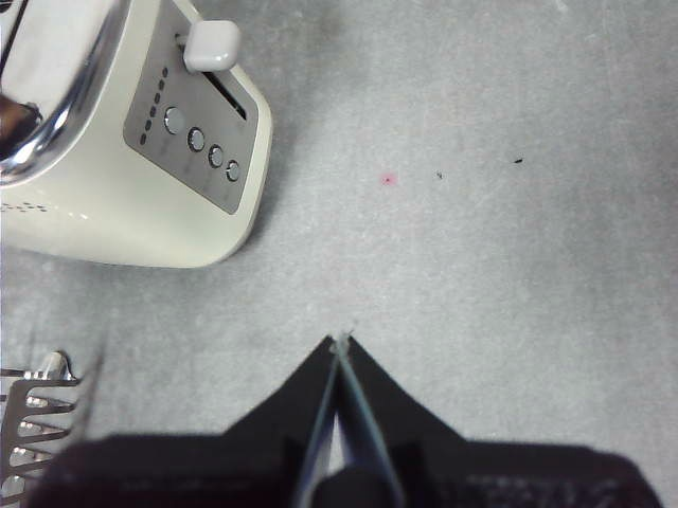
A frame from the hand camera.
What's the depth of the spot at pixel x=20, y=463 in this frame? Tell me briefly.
34.6 cm from the camera.

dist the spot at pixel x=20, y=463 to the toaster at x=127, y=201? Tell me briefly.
About 24.3 cm.

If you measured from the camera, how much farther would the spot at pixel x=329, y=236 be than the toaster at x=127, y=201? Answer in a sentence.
It's 9.9 cm deeper.

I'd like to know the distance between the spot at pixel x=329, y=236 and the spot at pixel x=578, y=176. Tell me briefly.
Just about 16.8 cm.

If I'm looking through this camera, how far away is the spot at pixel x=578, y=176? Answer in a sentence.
The depth is 30.6 cm.

